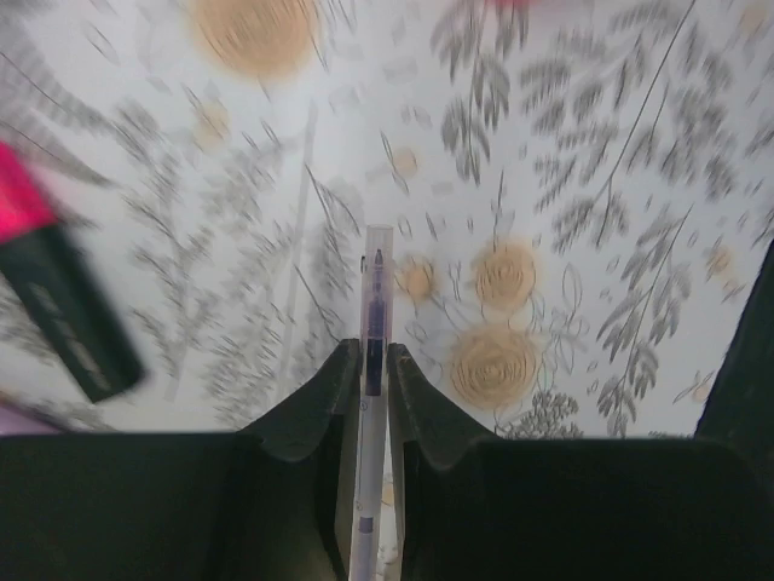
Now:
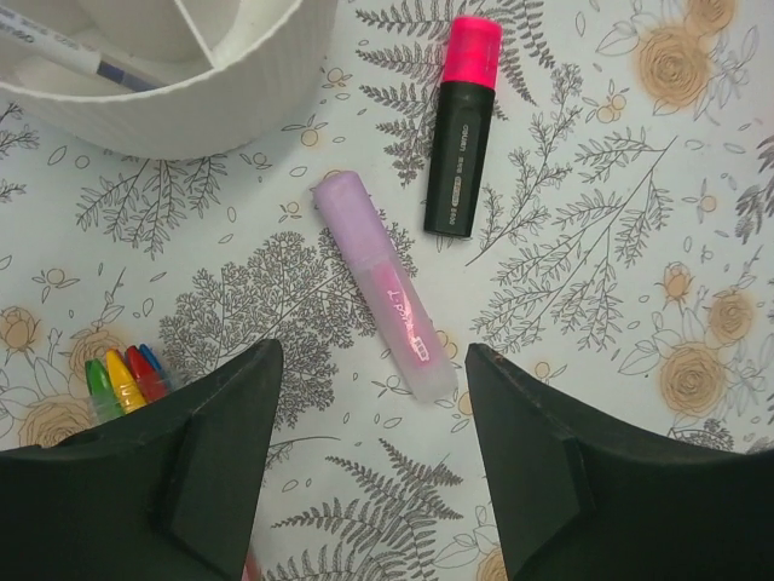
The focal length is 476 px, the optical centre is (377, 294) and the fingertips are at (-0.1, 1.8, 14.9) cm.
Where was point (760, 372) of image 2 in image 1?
[573, 314]
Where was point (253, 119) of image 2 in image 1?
out of view
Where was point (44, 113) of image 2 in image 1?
out of view
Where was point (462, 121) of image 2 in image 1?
[28, 285]
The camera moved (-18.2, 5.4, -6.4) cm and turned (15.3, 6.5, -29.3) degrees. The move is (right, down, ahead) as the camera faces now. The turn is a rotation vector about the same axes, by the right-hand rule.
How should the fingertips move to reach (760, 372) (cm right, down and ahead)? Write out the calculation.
In image 1: (573, 314)
Lens distortion: small
Without the rotation = (573, 314) rotated by (-15.3, -6.5, 29.3) degrees = (458, 523)
Parallax in x = 458 - 760 = -302 px
Pixels from centre = 458 - 377 = 81 px
Depth = (focal length * move right - pixels from centre * move ahead) / parallax = (476 * (-18.2) - 81 * (-6.4)) / (-302) = (-8663.2 - (-518.4)) / (-302) = -8144.8 / (-302) = 27.0 cm
Right of the camera: about 22.0 cm
Down from the camera: about 4.4 cm
Offset = (right, down, depth) - fingertips = (22.0, 4.4, 27.0) - (-0.1, 1.8, 14.9) = (22.1, 2.6, 12.1) cm
Between the fingers? no
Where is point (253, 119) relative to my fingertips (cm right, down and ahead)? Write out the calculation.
In image 1: out of view, so can't triangulate
Depth: about 18.3 cm
Right of the camera = (x - centre x) * depth / focal length = (253 - 377) * 18.3 / 476 = -4.8 cm
Down from the camera = (y - centre y) * depth / focal length = (119 - 294) * 18.3 / 476 = -6.7 cm
Offset = (right, down, depth) - fingertips = (-4.8, -6.7, 18.3) - (-0.1, 1.8, 14.9) = (-4.7, -8.5, 3.4) cm
Between the fingers? no
